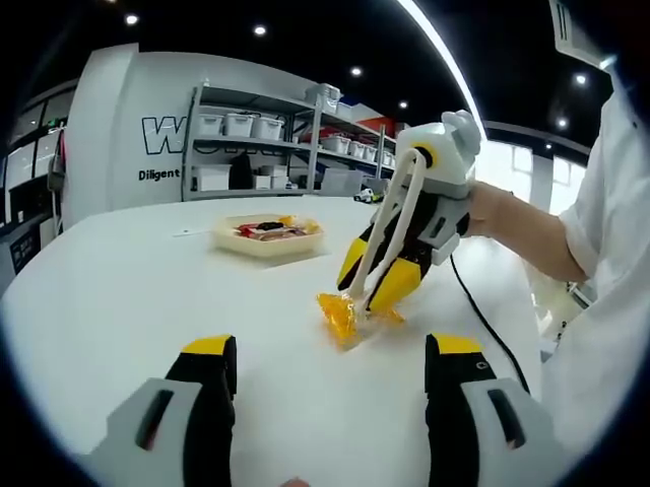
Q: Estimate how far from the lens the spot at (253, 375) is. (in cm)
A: 11.8 cm.
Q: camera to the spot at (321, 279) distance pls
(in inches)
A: 10.7 in.
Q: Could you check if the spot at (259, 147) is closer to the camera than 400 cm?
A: Yes.
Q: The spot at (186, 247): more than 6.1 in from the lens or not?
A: Yes.
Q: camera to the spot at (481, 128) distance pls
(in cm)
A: 313.7 cm.
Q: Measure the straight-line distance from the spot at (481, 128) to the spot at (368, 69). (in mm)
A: 2623 mm.
